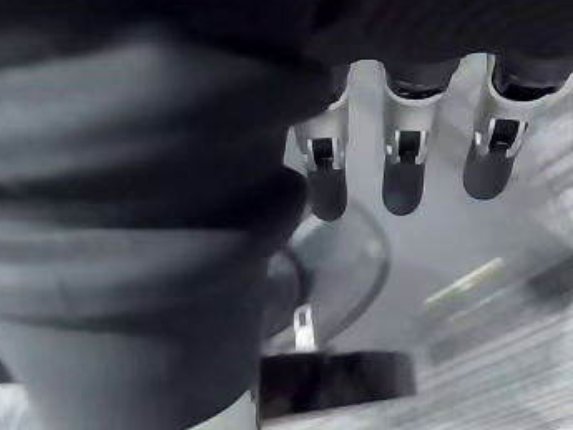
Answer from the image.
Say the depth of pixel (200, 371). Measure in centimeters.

7.8

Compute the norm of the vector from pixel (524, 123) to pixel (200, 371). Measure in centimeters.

11.7

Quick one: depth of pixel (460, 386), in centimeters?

62.9

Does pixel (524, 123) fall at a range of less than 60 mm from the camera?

Nope

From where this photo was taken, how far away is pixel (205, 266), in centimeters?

6.5

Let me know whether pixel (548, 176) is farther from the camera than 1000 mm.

Nope

